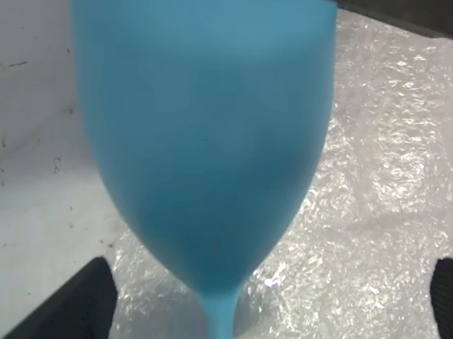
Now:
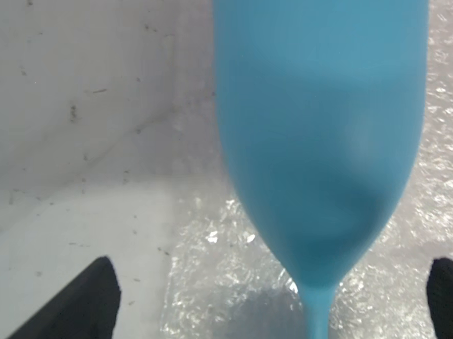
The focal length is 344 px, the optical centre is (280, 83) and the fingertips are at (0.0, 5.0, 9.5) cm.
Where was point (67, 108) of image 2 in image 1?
out of view
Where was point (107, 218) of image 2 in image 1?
[36, 212]
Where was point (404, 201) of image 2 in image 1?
[360, 176]
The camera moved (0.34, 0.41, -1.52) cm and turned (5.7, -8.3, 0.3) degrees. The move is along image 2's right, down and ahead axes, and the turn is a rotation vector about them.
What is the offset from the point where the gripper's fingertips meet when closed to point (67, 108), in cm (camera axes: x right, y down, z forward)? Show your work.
Match in image 1: out of view, so can't triangulate
Estimated depth ≈ 15.9 cm
Right of the camera = (x - centre x) * depth / focal length = (67 - 280) * 15.9 / 344 = -9.8 cm
Down from the camera = (y - centre y) * depth / focal length = (108 - 83) * 15.9 / 344 = 1.2 cm
Offset = (right, down, depth) - fingertips = (-9.8, 1.2, 15.9) - (0.0, 5.0, 9.5) = (-9.8, -3.8, 6.4) cm
Would the fingertips close on that exact spot? no
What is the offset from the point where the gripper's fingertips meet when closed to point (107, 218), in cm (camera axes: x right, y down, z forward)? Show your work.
Match in image 1: (36, 212)
Lens distortion: small, but non-square pixels can throw off triangulation
Estimated depth ≈ 16.0 cm
Right of the camera ≈ -8.0 cm
Down from the camera ≈ 5.9 cm
Offset = (right, down, depth) - fingertips = (-8.0, 5.9, 16.0) - (0.0, 5.0, 9.5) = (-8.0, 0.9, 6.5) cm
Would the fingertips close on that exact spot? no
